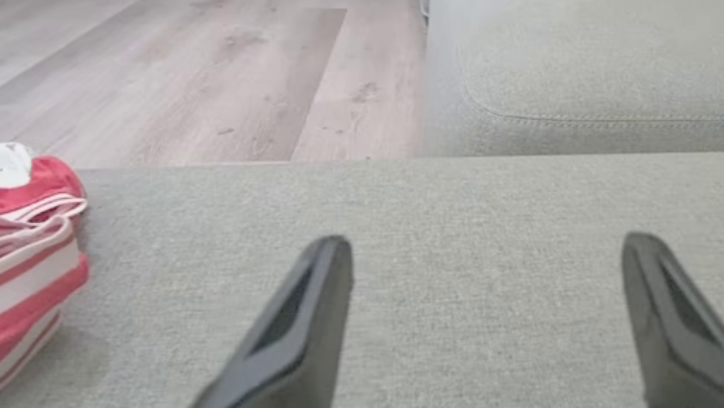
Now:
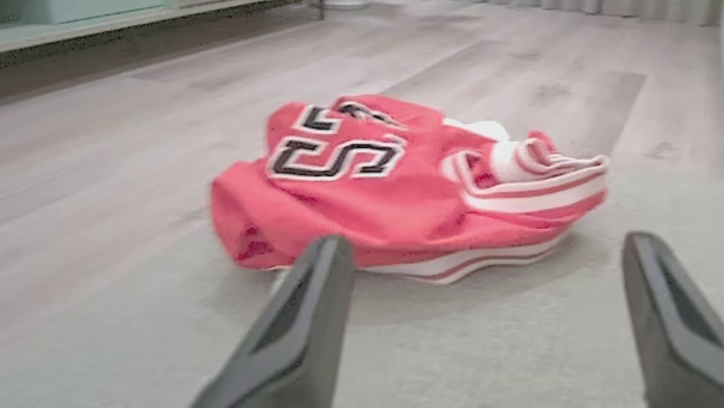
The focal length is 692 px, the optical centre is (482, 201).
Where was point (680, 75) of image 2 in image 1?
[383, 4]
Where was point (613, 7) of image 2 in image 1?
out of view
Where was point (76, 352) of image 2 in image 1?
out of view
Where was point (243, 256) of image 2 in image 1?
out of view
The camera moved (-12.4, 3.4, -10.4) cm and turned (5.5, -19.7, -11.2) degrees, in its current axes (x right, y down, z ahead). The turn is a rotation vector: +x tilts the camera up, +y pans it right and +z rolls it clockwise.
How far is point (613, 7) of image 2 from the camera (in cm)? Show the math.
Same point in image 1: out of view, so can't triangulate
Depth ≈ 370.9 cm
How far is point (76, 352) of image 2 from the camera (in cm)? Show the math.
Same point in image 1: out of view, so can't triangulate
Depth ≈ 30.0 cm
